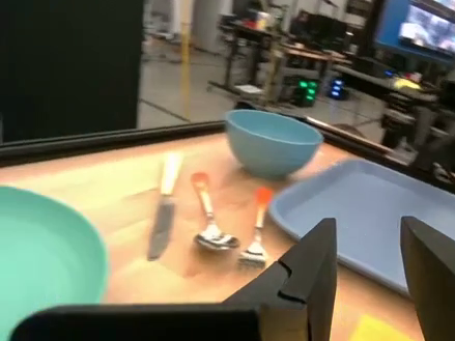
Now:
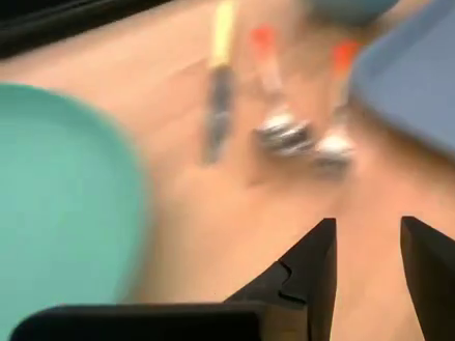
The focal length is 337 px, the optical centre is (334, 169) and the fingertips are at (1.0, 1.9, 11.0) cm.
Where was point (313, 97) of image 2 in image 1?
[237, 221]
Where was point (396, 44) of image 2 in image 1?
[304, 191]
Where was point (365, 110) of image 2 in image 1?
[279, 231]
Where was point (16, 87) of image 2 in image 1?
out of view
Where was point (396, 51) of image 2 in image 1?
[301, 197]
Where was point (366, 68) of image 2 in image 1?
[281, 205]
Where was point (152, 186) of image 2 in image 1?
[110, 267]
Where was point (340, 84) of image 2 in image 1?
[258, 214]
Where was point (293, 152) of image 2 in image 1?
[223, 254]
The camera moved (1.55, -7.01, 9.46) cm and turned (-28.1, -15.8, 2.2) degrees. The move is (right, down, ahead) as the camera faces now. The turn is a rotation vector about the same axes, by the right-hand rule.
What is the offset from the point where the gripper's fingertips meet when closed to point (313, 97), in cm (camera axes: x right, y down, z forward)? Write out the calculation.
Match in image 1: (237, 221)
Lens distortion: small
Corrected for the turn = (237, 221) rotated by (28.1, 15.8, -2.2) degrees = (331, 53)
Shift in y = 53 - 97 = -44 px
Pixels from centre = 53 - 169 = -116 px
Depth = (focal length * move down - pixels from centre * move ahead) / shift = (337 * (-7.01) - (-116) * 9.46) / (-44) = (-2362.37 - (-1097.36)) / (-44) = -1265.01 / (-44) = 28.8 cm
Right of the camera = (x - centre x) * depth / focal length = (313 - 334) * 28.8 / 337 = -1.8 cm
Down from the camera = (y - centre y) * depth / focal length = (97 - 169) * 28.8 / 337 = -6.2 cm
From the fingertips = (right, down, depth) - fingertips = (-1.8, -6.2, 28.8) - (1.0, 1.9, 11.0) = (-2.8, -8.1, 17.8) cm
Would the fingertips close on that exact spot? no
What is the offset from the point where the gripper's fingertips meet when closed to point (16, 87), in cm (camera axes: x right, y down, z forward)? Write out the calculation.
Match in image 1: out of view, so can't triangulate
Depth by eye ~ 22.6 cm
Right of the camera ~ -21.7 cm
Down from the camera ~ -5.6 cm
From the fingertips = (right, down, depth) - fingertips = (-21.7, -5.6, 22.6) - (1.0, 1.9, 11.0) = (-22.7, -7.5, 11.6) cm
Would the fingertips close on that exact spot? no
